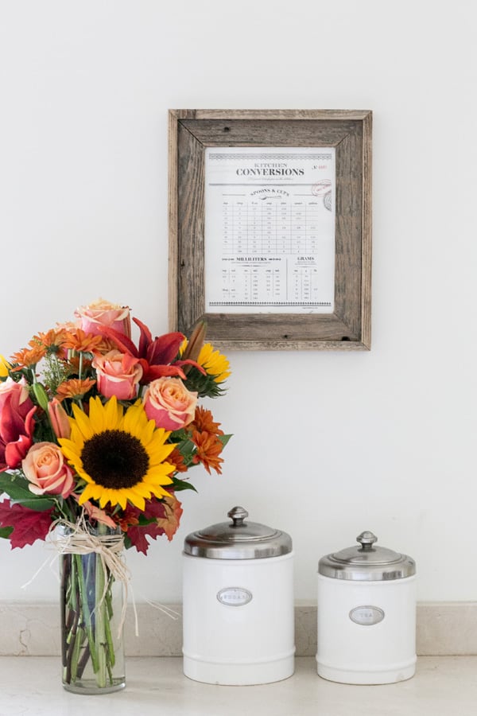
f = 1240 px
Relative to the camera, the raffia bow sits at a depth of 162cm.
The glass vase has a depth from the camera of 165cm.
Along the camera's viewing axis, the metal canister lid at column 238, row 539 is 170cm out.
